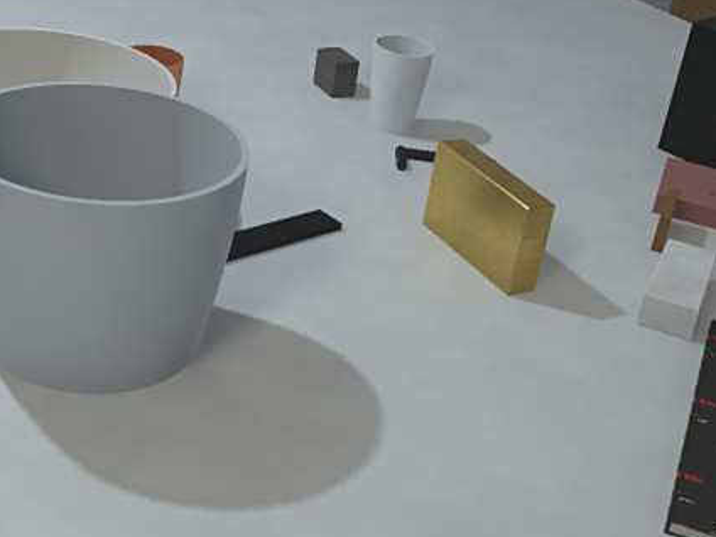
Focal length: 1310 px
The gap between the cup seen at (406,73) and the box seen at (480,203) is 15.2 cm.
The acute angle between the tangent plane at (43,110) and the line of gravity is 3°.
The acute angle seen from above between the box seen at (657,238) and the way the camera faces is 14°.
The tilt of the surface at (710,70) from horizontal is 90°.
